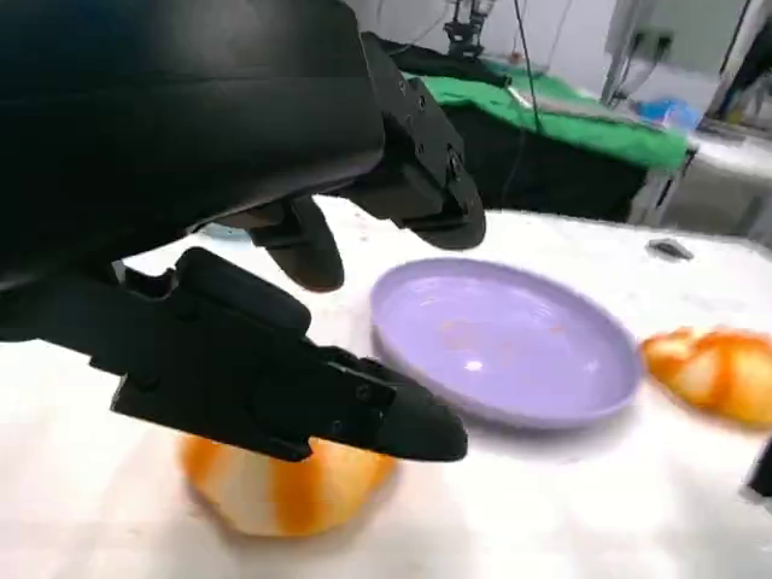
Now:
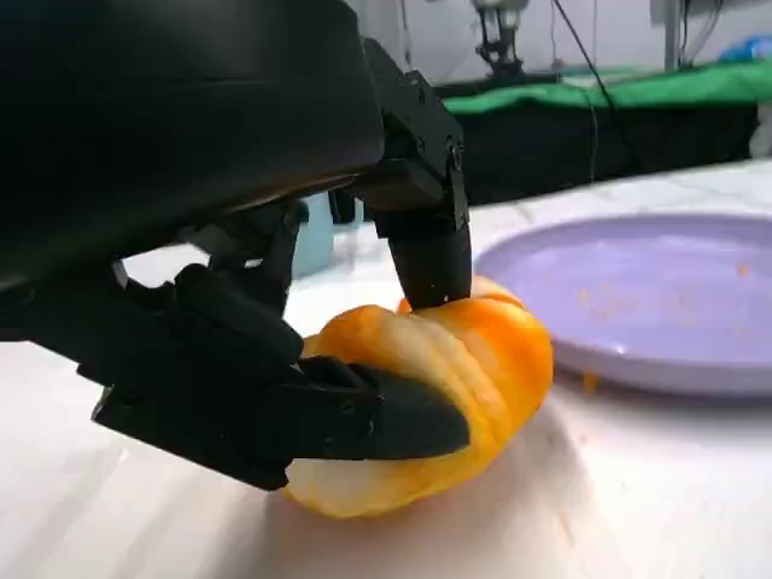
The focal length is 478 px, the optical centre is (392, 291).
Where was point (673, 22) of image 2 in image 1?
[619, 59]
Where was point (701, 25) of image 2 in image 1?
[639, 71]
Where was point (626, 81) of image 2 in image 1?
[558, 113]
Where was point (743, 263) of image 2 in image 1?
[558, 327]
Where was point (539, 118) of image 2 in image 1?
[476, 125]
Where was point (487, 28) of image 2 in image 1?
[460, 8]
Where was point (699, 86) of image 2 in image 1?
[610, 139]
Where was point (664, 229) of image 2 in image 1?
[520, 284]
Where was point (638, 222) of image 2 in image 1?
[505, 273]
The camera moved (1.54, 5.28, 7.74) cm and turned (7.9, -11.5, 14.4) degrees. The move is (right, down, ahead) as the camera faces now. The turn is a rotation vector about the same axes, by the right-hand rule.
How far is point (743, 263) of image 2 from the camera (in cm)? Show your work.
Match in image 1: (558, 327)
Lens distortion: small
With the camera's turn undone = (558, 327) rotated by (-7.9, 11.5, -14.4) degrees = (691, 340)
Shift in y = 340 - 263 = 77 px
Pixels from centre = 340 - 291 = 49 px
Depth = (focal length * move down - pixels from centre * move ahead) / shift = (478 * 5.28 - 49 * 7.74) / 77 = (2523.84 - 379.26) / 77 = 2144.58 / 77 = 27.9 cm
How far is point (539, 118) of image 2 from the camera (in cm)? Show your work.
Match in image 1: (476, 125)
Lens distortion: small
With the camera's turn undone = (476, 125) rotated by (-7.9, 11.5, -14.4) degrees = (536, 162)
Shift in y = 162 - 118 = 44 px
Pixels from centre = 162 - 291 = -129 px
Depth = (focal length * move down - pixels from centre * move ahead) / shift = (478 * 5.28 - (-129) * 7.74) / 44 = (2523.84 - (-998.46)) / 44 = 3522.3 / 44 = 80.1 cm
